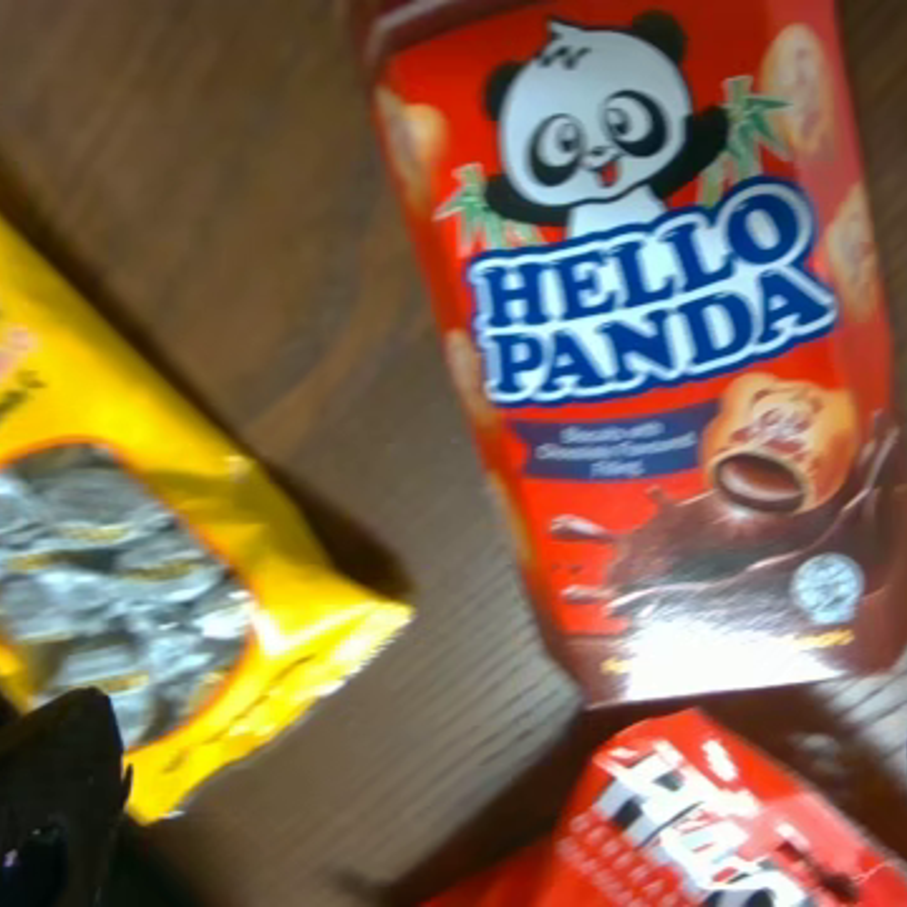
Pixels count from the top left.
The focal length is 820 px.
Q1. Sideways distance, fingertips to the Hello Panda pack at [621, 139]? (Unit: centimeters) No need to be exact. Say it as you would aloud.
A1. Right two centimetres

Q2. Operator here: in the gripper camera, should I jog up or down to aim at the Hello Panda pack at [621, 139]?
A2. Up

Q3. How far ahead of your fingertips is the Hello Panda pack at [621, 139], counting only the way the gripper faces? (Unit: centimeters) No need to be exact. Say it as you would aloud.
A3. Six centimetres

